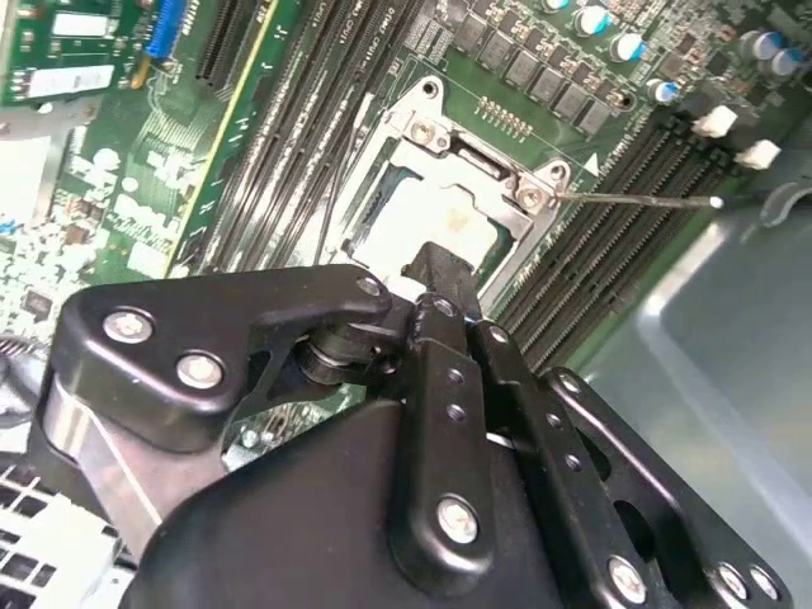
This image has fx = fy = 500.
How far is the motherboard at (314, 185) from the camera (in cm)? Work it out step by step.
Physical size ≈ 26.7 cm
Endpoints: (50, 185), (744, 185)
Size in the image = 744 − 50 = 694 px
Distance from the camera = focal length × physical size / size in the image = 500 × 26.7 / 694 = 19.2 cm
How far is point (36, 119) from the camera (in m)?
0.135
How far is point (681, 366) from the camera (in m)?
0.180
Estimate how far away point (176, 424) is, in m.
0.064
